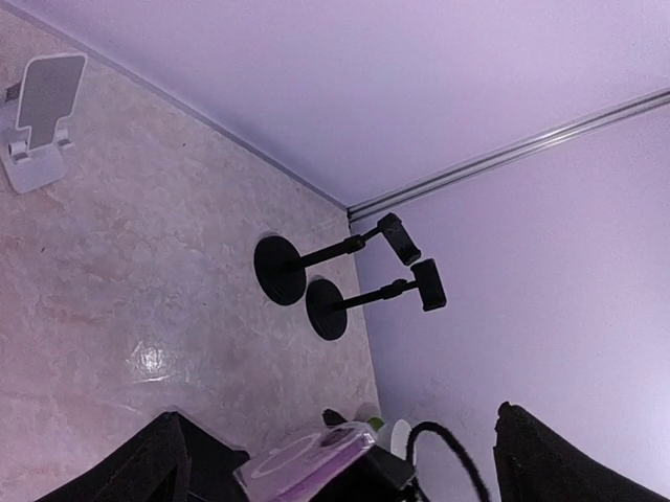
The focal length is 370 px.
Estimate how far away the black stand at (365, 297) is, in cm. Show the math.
Actual size ≈ 22.6 cm
Opposite edges: (307, 315), (438, 275)
Size in the image = √((438 − 307)² + (315 − 275)²) = 137 px
Depth = focal length × actual size ÷ size in the image = 370 × 22.6 ÷ 137 = 61.0 cm
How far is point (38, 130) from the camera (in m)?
0.24
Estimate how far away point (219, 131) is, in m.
0.57
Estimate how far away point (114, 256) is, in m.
0.34
